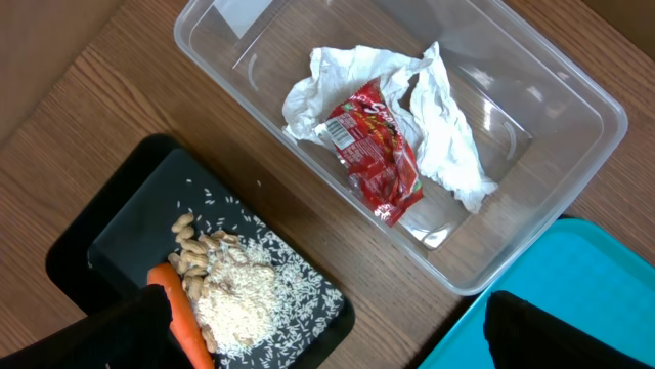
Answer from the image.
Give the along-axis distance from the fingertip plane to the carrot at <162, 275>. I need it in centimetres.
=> 18.7 centimetres
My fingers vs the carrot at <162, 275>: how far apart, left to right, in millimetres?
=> left: 167 millimetres
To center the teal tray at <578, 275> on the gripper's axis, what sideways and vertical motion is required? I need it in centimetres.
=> right: 25.3 centimetres, then down: 15.6 centimetres
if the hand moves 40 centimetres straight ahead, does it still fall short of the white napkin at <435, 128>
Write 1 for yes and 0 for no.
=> 0
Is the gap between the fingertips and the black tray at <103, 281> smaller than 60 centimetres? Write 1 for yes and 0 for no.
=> 1
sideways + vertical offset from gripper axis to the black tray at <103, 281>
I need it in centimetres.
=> left: 24.5 centimetres, then down: 18.0 centimetres
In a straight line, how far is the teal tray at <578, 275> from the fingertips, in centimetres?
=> 35.2 centimetres
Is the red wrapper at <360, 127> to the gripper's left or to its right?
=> right
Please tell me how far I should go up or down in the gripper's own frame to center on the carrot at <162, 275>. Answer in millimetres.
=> down: 154 millimetres
